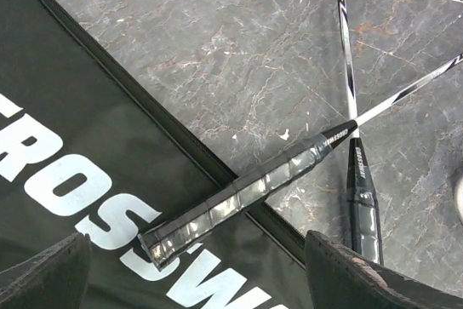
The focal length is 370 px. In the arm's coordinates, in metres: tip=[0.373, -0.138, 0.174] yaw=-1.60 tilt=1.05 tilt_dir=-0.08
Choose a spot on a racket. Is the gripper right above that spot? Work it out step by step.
Racket: pixel (167, 240)
Going straight down, the gripper lands at: (185, 248)
Error right in the image ≈ -0.013 m
Error up in the image ≈ 0.006 m
Image right, in the arm's axes = (cos(yaw), sin(yaw)) = (cos(-1.60), sin(-1.60)) = (-0.029, -1.000)
Image up, in the arm's axes = (-sin(yaw), cos(yaw)) = (1.000, -0.029)
Move = error right × image right + error up × image up = -0.013 × (-0.029, -1.000) + 0.006 × (1.000, -0.029) = (0.006, 0.013) m
Target = tip + move = (0.373, -0.138) + (0.006, 0.013) = (0.379, -0.125) m
Length of the move = √(0.006² + 0.013²) = 0.014 m
Lined up (within 0.02 m)? 0.014 < 0.02, so yes
